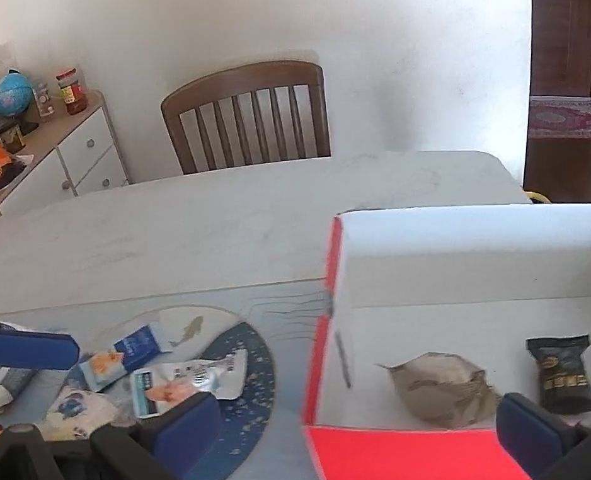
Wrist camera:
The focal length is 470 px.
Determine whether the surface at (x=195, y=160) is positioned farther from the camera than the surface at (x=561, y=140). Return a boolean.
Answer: False
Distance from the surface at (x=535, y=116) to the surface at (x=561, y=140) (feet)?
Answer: 1
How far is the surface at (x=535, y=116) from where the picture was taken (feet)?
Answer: 8
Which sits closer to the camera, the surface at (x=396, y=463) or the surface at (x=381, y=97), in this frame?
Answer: surface at (x=396, y=463)
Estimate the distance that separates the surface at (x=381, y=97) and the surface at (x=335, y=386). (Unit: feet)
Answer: 4
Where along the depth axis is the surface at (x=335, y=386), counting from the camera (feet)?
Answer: 1
